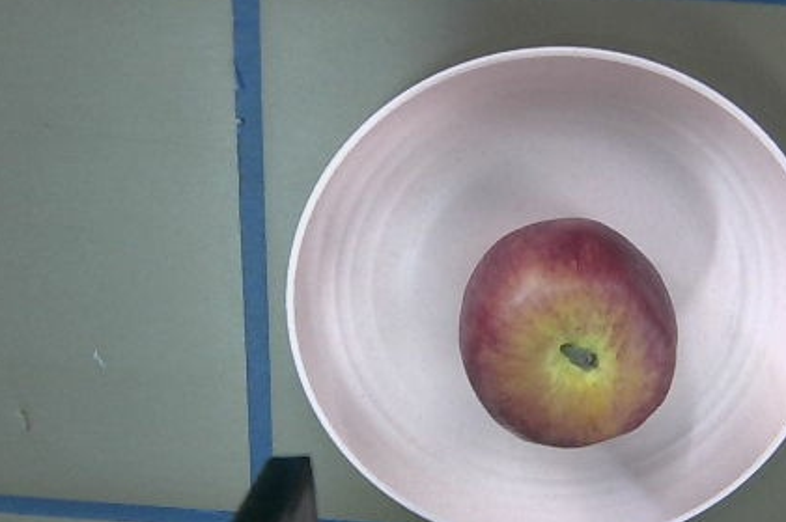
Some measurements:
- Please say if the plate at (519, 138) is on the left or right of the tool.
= left
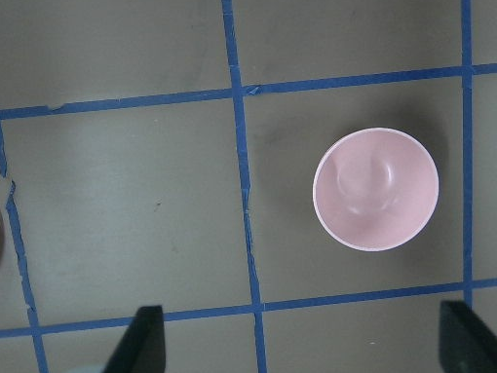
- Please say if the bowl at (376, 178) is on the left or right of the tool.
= right
